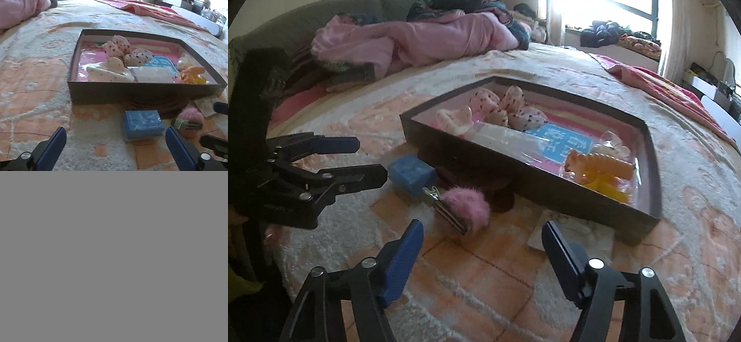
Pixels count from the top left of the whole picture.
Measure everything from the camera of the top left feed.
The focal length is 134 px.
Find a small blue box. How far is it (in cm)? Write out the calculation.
Pixel: (141, 123)
Endpoints: (122, 126), (163, 123)
Size in pixels = √((163 − 122)² + (126 − 123)²) = 41 px
Physical size ≈ 4.5 cm
Distance from the camera = focal length × physical size ÷ size in pixels = 134 × 4.5 ÷ 41 = 14.7 cm
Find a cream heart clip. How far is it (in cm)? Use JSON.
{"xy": [109, 69], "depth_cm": 20.5}
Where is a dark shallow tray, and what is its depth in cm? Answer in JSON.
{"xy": [145, 90], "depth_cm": 17.8}
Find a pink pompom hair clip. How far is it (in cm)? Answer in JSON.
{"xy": [190, 117], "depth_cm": 14.2}
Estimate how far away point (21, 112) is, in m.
0.15
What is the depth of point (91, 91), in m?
0.17
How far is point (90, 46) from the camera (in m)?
0.32
